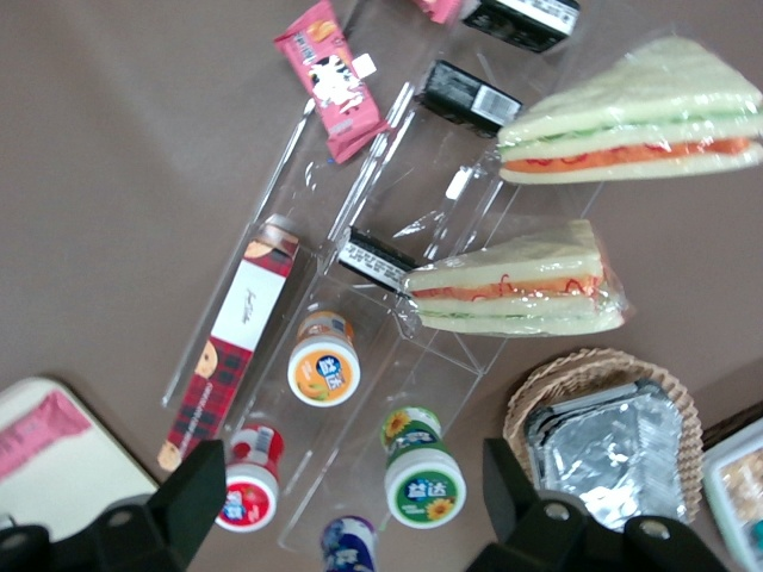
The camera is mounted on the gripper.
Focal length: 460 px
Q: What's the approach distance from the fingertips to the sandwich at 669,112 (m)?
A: 0.125 m more.
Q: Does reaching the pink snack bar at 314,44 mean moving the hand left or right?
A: That's left.
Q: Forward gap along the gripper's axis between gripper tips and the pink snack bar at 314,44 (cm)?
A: It's 26.1 cm.
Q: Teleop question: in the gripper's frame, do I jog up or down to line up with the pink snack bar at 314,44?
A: The gripper should go up.
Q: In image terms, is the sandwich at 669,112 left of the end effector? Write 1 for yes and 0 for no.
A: 0
